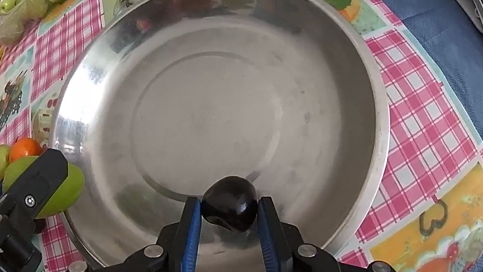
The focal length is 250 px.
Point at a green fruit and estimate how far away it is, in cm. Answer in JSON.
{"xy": [68, 192], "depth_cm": 12.0}
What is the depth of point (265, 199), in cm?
11.6
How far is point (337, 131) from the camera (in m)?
0.14
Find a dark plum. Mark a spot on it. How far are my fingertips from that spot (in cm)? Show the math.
Where the fingertips would meet: pixel (228, 209), depth: about 12.9 cm
Dark plum: pixel (228, 205), depth: about 11.5 cm
Ahead = object depth - fingertip depth = 11.5 - 12.9 = -1.4 cm
Right of the fingertips: about 0.0 cm
Down from the fingertips: about -0.6 cm
Total distance = sqrt(ahead^2 + right^2 + down^2) = sqrt((-1.4)^2 + 0.0^2 + (-0.6)^2) = 1.5 cm
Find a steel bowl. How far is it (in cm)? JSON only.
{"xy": [219, 76], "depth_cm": 18.0}
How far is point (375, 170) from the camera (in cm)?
10.5
